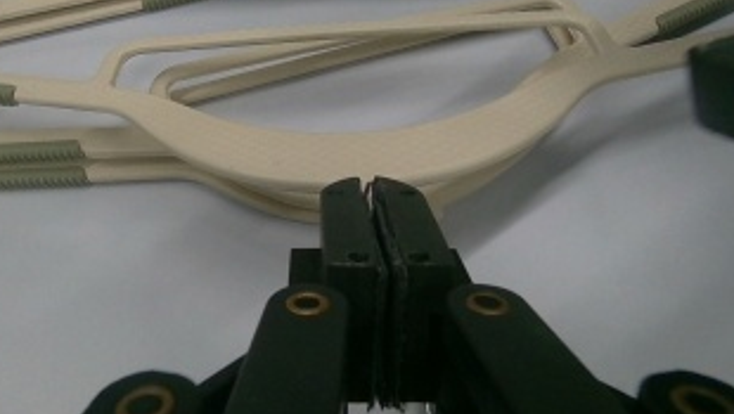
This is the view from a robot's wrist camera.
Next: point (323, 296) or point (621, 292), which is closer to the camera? point (323, 296)
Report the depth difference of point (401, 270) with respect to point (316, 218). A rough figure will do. -0.09 meters
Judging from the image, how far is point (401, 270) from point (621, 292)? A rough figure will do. 0.11 meters
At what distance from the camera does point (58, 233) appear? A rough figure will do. 0.16 meters
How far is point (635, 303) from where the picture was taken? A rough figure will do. 0.15 meters
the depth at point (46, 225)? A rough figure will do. 0.16 meters
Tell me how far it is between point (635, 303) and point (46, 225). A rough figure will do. 0.18 meters
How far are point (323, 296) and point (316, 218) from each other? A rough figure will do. 0.09 meters
